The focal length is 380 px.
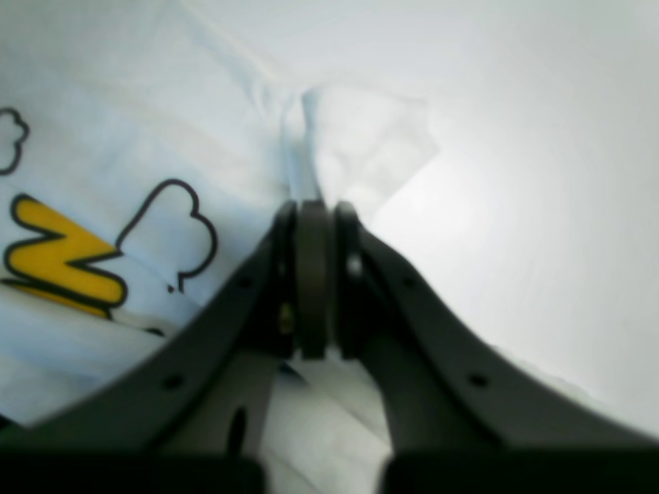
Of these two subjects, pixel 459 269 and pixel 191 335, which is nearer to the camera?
pixel 191 335

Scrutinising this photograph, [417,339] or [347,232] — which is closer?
[417,339]

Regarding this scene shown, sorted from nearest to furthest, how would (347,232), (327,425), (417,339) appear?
1. (417,339)
2. (347,232)
3. (327,425)

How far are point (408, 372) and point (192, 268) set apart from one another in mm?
111

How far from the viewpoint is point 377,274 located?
0.091 meters

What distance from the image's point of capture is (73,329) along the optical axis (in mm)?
162

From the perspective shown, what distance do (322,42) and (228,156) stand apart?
6.0 cm

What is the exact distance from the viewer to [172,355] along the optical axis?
64mm

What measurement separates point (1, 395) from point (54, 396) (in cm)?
2.4

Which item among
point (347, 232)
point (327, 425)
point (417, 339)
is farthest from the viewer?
point (327, 425)

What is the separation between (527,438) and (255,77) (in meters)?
0.150

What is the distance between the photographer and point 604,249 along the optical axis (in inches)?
6.12

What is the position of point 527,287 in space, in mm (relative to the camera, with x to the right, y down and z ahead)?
(84, 17, 160)

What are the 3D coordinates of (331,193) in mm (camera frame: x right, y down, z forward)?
(1, -17, 123)

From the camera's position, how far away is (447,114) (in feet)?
0.496

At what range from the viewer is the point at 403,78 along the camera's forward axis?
151 millimetres

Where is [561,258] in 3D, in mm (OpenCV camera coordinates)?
(97, 5, 157)

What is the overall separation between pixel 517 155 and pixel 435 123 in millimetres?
35

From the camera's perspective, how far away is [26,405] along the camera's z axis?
0.540 ft

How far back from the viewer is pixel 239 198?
6.00 inches

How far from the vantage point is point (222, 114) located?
0.155m

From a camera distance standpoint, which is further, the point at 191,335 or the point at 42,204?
the point at 42,204
